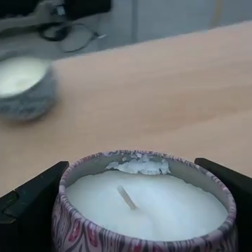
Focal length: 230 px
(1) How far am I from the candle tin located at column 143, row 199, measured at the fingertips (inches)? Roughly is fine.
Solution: Approx. 1 in.
